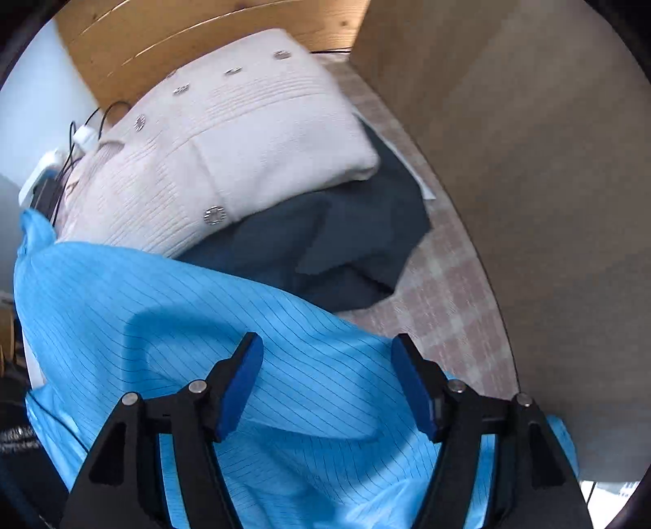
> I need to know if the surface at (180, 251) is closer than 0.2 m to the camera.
yes
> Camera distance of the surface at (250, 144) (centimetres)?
10.4
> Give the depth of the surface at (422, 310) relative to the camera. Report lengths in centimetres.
16.3
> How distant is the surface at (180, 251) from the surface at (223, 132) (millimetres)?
64
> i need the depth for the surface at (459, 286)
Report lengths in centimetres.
16.7
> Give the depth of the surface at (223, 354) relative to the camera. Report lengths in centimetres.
10.5
